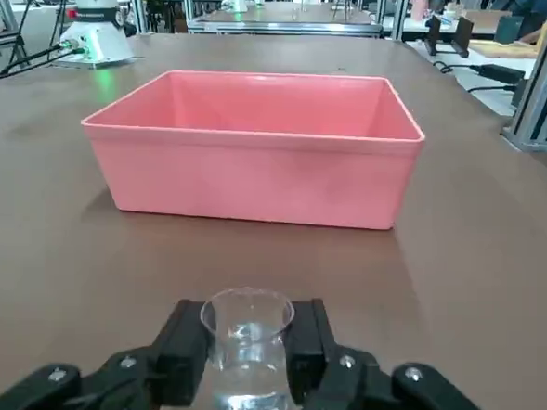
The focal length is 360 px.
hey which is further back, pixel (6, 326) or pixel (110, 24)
Pixel (110, 24)
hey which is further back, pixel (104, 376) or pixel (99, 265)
Pixel (99, 265)
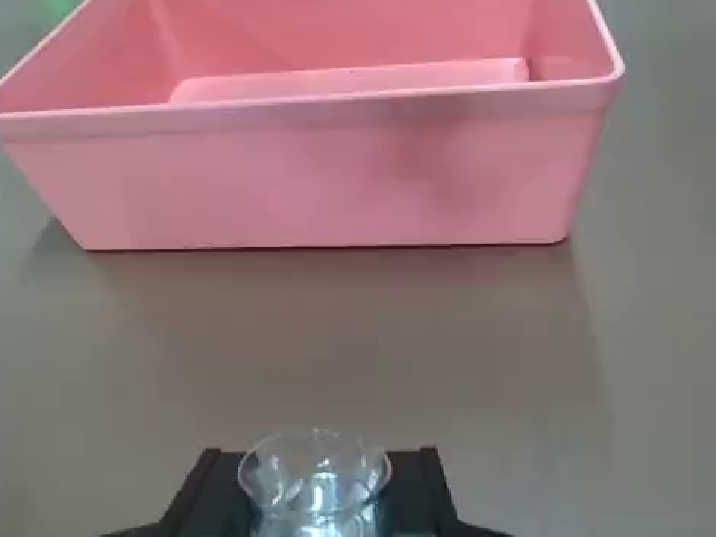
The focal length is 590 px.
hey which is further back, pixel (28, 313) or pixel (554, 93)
Pixel (28, 313)
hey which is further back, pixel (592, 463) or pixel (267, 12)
Pixel (267, 12)
